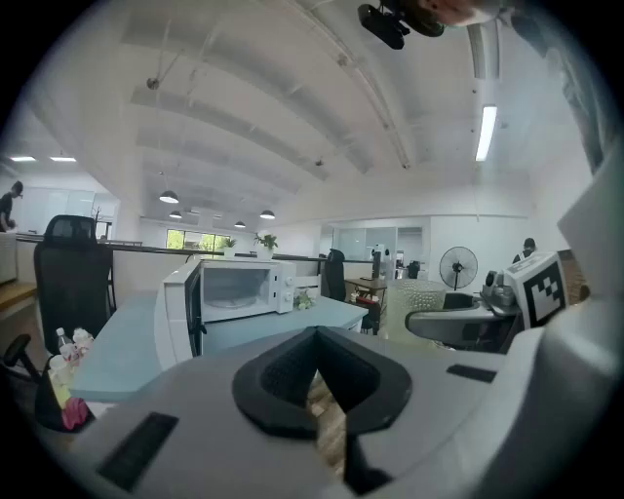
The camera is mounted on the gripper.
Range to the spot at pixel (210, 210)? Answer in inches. Roughly 185.6 in.
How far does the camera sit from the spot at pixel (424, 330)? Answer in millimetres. Roughly 122 mm.
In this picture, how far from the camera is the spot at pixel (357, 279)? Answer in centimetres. Roughly 225.6 cm.
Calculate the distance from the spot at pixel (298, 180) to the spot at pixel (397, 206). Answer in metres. Roughly 3.038 m.
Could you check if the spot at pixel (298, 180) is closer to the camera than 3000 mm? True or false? False.
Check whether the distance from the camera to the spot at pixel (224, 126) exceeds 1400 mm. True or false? True.
